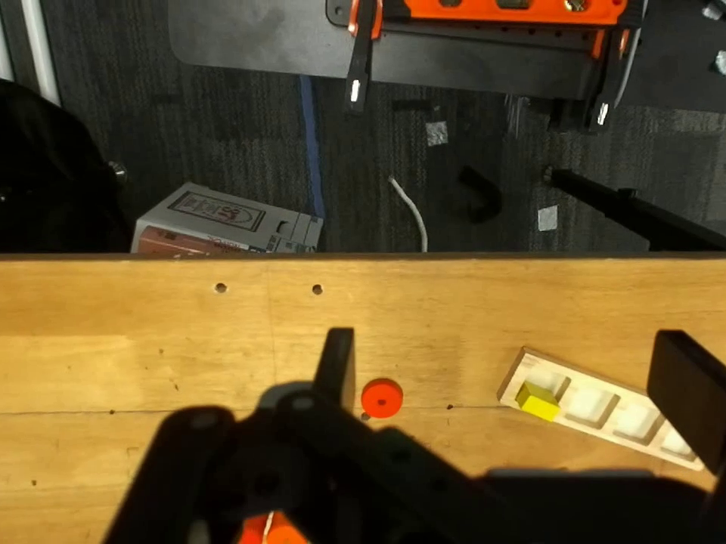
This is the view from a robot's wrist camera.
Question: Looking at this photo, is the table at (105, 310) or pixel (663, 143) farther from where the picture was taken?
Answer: pixel (663, 143)

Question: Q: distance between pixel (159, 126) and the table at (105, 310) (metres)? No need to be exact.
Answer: around 0.96 metres

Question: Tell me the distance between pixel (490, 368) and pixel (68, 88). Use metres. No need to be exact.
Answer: around 1.23 metres

